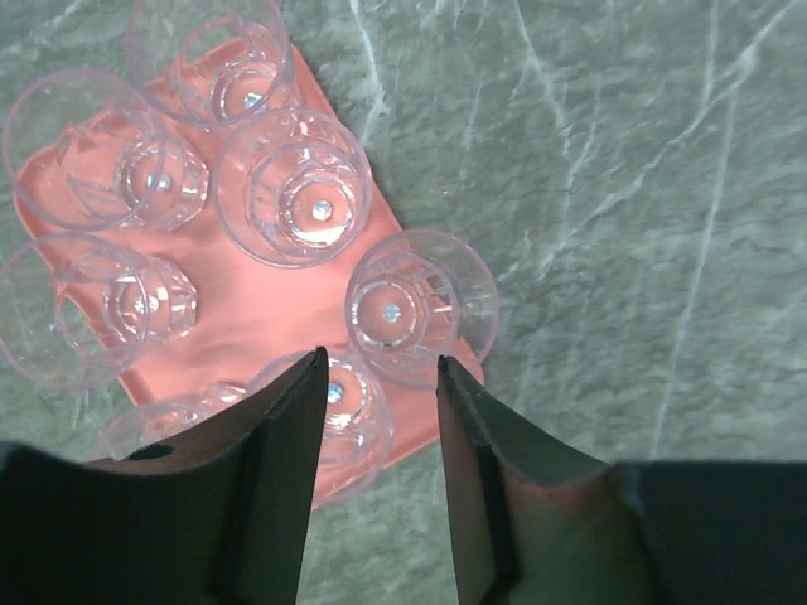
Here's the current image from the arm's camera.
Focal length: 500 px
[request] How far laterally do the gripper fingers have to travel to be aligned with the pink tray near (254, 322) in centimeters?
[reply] About 10 cm to the left.
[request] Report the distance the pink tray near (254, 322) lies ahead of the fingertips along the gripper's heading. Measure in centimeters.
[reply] That'd be 13 cm.
